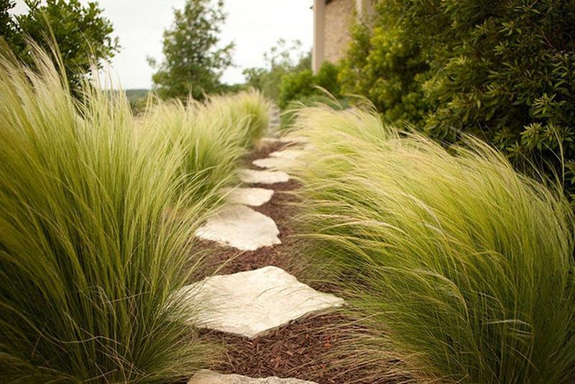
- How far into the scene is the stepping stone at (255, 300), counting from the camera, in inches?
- Close to 79.1 inches.
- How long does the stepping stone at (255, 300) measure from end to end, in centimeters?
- Best guess, 50.0 centimeters.
